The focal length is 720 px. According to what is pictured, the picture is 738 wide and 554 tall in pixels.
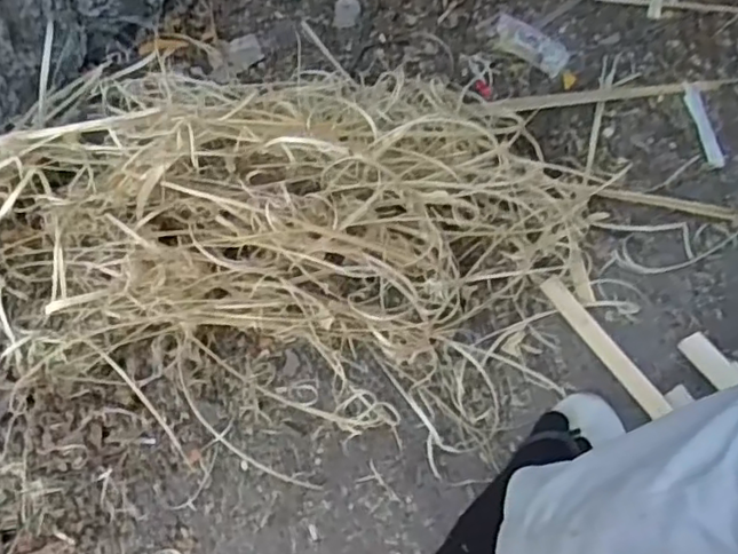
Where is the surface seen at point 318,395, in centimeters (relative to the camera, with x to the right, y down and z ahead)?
(-5.4, 12.6, 76.4)

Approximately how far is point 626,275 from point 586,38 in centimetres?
38.7

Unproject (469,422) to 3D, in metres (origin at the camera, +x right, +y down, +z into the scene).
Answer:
(0.108, 0.157, 0.783)

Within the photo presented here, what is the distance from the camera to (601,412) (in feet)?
2.520

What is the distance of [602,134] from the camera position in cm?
99.5

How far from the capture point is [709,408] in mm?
495

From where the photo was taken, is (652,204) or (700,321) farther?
(652,204)

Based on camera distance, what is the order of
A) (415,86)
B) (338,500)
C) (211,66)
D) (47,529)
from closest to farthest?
1. (47,529)
2. (338,500)
3. (415,86)
4. (211,66)

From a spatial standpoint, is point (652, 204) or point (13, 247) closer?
point (13, 247)

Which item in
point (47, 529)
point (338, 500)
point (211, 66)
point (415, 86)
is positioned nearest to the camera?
point (47, 529)

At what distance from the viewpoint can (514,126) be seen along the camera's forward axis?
0.891m

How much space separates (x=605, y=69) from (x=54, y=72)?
744mm

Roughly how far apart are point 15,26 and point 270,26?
1.071ft

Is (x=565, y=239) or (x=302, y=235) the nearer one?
(x=302, y=235)

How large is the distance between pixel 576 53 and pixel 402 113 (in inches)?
14.00

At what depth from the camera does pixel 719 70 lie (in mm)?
1075

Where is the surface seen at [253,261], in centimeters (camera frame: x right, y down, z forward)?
(-11.9, -1.6, 73.9)

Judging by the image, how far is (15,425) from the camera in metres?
0.695

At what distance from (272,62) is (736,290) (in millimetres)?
646

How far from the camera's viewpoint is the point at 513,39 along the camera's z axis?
1036 mm

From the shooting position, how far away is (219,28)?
955mm

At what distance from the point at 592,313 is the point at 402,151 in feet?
0.967

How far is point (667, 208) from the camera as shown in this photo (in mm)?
939
